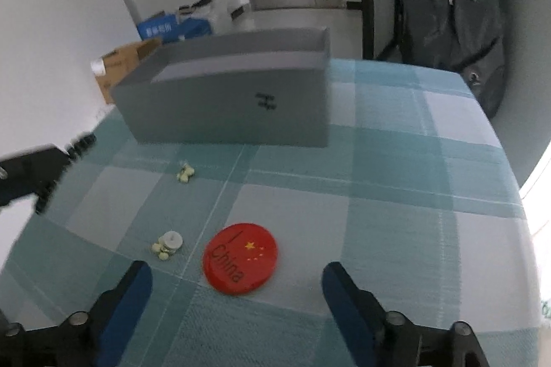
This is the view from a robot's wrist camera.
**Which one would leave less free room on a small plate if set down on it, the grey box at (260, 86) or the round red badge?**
The grey box.

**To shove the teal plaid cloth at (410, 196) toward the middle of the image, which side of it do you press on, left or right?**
Right.

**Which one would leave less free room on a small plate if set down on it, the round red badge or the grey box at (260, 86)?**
The grey box.

